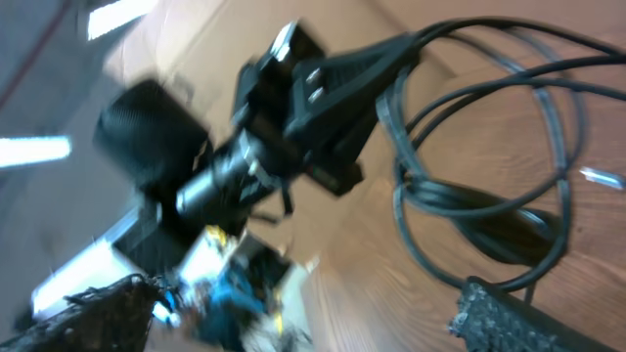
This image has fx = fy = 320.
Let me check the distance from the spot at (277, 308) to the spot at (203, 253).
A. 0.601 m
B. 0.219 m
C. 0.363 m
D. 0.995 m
D
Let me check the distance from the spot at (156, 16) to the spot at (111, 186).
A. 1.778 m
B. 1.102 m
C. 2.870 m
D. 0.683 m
C
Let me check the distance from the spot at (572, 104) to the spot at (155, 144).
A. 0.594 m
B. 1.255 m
A
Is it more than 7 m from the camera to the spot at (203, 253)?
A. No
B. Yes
A
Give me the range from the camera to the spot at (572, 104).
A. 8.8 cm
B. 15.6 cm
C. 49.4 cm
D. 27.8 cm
C
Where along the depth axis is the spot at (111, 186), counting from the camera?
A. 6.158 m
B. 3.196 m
B
